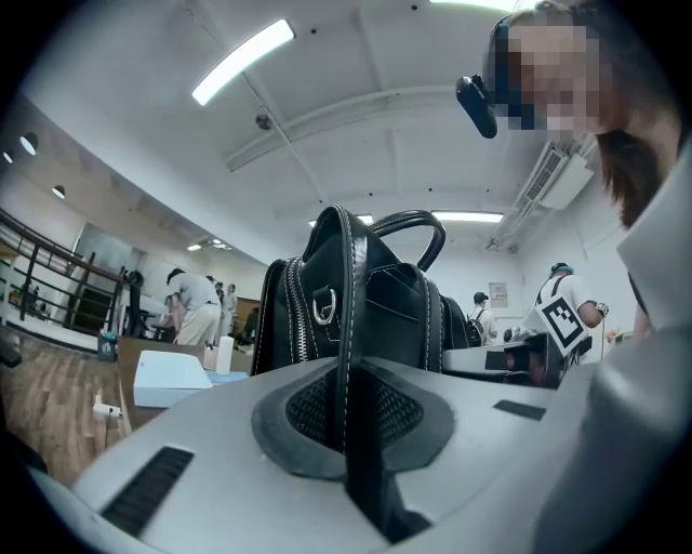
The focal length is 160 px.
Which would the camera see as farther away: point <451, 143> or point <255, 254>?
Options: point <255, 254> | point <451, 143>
point <255, 254>
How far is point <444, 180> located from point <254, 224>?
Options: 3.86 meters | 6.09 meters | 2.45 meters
3.86 meters
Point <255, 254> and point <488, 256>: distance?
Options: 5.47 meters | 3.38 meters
5.47 meters
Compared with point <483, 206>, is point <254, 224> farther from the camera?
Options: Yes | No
Yes
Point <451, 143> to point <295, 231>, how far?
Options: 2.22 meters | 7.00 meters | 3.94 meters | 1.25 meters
3.94 meters
